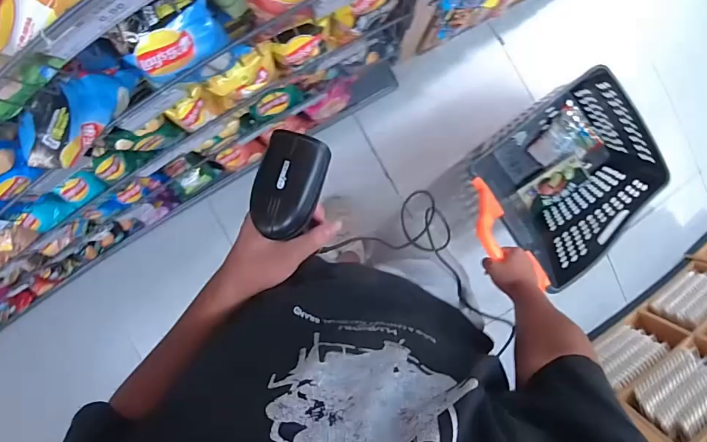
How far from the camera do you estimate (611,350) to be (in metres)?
1.313

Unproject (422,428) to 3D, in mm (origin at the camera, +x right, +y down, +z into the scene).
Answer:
(45, 141, 282)

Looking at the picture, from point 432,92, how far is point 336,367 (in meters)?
1.241

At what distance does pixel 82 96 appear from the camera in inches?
18.67

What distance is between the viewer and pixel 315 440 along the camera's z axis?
0.880 ft

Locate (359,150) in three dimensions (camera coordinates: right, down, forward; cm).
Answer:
(1.9, -22.8, 146.0)

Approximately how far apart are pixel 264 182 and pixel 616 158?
1256 mm

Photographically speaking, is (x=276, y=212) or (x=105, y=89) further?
(x=105, y=89)

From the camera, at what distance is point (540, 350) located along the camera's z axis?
1.651 ft

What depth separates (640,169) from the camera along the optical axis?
1076 millimetres

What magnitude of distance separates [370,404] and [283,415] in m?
0.068

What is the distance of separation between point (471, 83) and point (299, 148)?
122.1 cm

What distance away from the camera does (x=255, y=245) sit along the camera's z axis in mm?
452

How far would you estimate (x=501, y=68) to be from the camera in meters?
1.497

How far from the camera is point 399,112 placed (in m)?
1.437

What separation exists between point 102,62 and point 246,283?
376 millimetres

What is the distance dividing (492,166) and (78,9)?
1.316m

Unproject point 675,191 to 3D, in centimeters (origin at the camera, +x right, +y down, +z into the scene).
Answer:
(130.7, -8.4, 150.5)

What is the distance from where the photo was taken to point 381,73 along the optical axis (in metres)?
1.408
